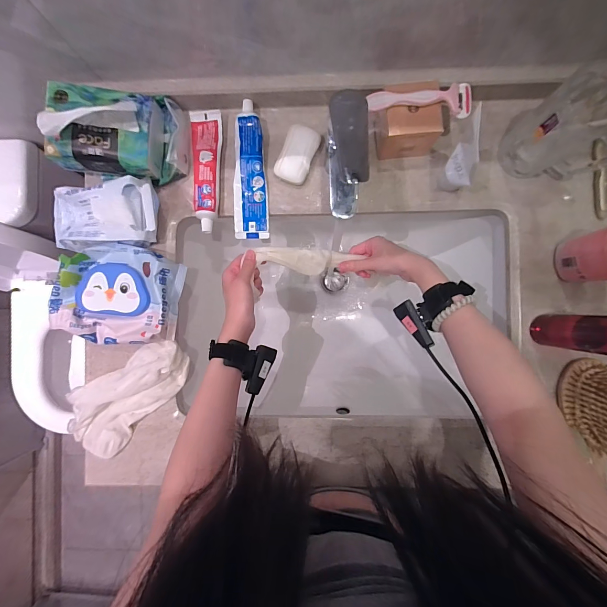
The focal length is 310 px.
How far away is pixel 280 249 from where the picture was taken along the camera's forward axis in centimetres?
47.6

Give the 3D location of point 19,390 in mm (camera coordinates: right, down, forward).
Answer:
(-888, 271, 978)

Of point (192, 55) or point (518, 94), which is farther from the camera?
point (518, 94)

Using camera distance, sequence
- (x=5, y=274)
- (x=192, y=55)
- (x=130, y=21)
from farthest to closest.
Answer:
(x=5, y=274), (x=192, y=55), (x=130, y=21)

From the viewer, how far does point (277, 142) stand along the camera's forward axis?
1.588ft

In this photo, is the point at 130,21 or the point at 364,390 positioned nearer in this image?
the point at 130,21

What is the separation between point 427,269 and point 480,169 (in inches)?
7.24

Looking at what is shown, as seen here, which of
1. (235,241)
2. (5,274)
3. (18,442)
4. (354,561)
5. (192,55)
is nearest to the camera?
(354,561)

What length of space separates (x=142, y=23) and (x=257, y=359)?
428 millimetres

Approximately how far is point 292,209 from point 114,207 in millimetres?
248

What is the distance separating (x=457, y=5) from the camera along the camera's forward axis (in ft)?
1.12

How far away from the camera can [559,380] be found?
453 millimetres

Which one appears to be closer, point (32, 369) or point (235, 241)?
point (235, 241)

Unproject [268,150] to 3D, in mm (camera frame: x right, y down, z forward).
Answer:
(-53, -234, 481)

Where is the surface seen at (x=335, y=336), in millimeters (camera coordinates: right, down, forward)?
(65, 67, 631)

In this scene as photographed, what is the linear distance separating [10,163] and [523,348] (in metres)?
0.94

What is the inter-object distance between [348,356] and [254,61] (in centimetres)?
49.1

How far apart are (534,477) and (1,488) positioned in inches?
83.36

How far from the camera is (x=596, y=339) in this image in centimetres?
36.0

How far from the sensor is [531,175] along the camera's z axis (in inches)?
18.32

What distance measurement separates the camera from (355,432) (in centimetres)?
47.0

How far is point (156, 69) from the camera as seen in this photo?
421 millimetres

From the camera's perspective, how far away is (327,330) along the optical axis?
63.8 cm
